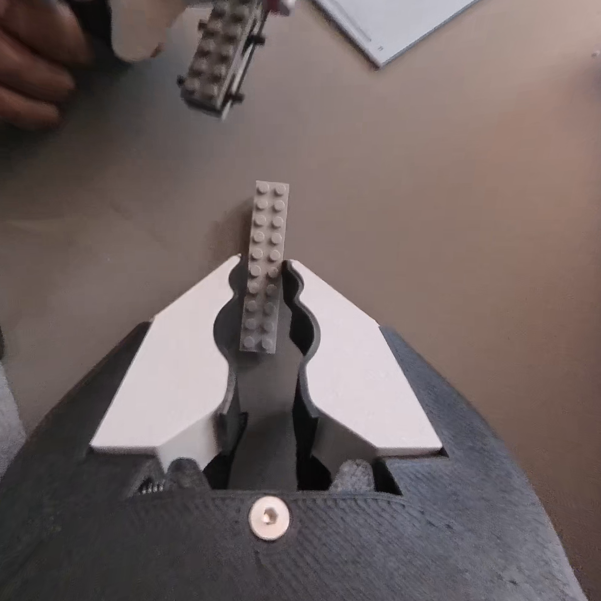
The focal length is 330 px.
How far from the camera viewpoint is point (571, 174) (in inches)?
6.42

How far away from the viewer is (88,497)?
5.4cm

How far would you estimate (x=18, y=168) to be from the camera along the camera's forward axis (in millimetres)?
173

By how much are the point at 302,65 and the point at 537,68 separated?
115mm

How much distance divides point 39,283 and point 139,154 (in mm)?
87

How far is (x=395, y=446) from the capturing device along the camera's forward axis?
0.068 meters

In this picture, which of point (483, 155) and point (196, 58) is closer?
point (196, 58)

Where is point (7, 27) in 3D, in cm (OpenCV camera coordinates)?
(-12.6, -11.8, 12.8)

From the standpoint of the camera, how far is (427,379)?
0.272 ft

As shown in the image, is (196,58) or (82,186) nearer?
(196,58)

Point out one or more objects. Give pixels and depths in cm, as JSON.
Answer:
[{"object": "grey plate", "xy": [264, 265], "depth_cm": 14.8}, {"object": "bench", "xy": [433, 235], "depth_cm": 16.1}]

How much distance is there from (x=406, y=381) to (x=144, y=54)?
18.2cm

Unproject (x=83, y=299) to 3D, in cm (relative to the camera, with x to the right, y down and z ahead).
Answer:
(-11.2, -0.1, 16.2)

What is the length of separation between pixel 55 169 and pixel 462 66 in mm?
223

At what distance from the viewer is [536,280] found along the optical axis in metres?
0.156

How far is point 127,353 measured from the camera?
0.080 meters

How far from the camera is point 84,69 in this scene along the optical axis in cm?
18.1
